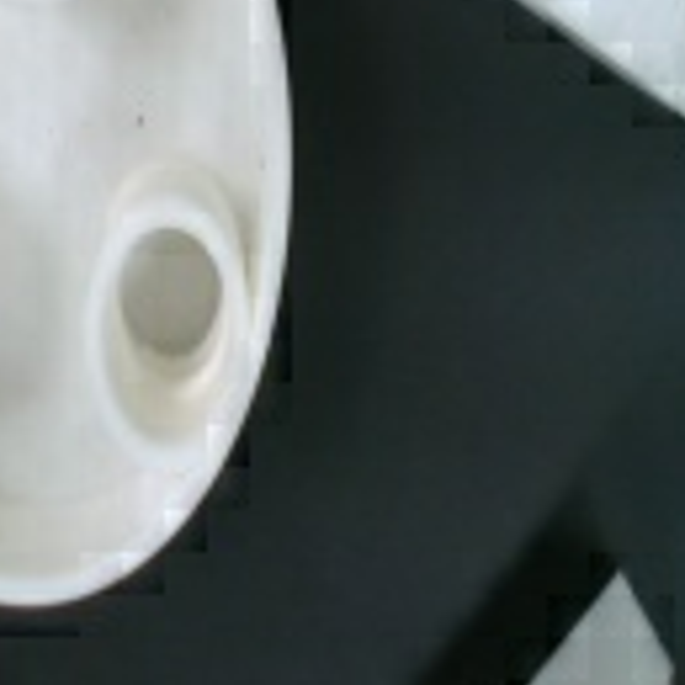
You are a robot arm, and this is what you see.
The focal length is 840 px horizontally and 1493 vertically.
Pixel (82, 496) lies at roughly 7 inches from the camera.
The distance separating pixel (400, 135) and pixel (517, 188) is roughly 1 inch.
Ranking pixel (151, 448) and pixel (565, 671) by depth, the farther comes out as pixel (565, 671).
